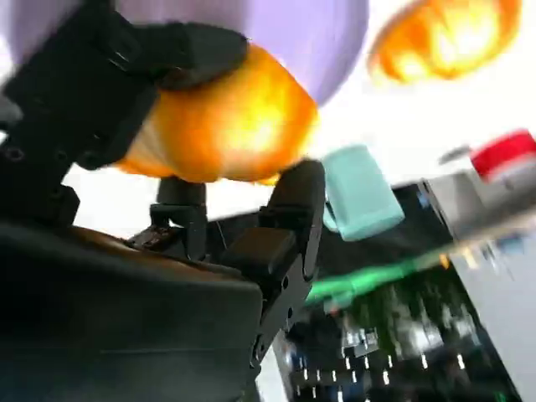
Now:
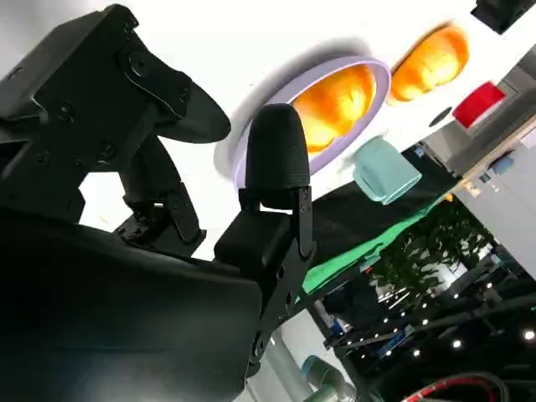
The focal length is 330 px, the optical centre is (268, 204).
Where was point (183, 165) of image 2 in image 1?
out of view
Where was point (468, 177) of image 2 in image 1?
[469, 246]
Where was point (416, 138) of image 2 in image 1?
[417, 171]
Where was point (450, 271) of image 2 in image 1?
[426, 338]
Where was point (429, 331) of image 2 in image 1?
[386, 391]
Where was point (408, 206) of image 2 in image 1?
[390, 254]
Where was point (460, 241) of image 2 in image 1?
[443, 308]
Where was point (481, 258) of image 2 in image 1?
[461, 336]
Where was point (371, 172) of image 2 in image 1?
[336, 187]
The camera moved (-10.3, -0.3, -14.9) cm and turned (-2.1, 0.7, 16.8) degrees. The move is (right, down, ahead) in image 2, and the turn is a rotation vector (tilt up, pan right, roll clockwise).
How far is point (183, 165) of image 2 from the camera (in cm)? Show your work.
Same point in image 1: out of view, so can't triangulate
Estimated depth ~ 27.9 cm
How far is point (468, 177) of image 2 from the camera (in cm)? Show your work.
Same point in image 1: (469, 246)
Lens distortion: small
Without the rotation = (469, 246) rotated by (2.1, -0.7, -16.8) degrees = (465, 175)
Parallax in x = 465 - 468 = -3 px, too small to triangulate
Estimated depth ~ 184.4 cm
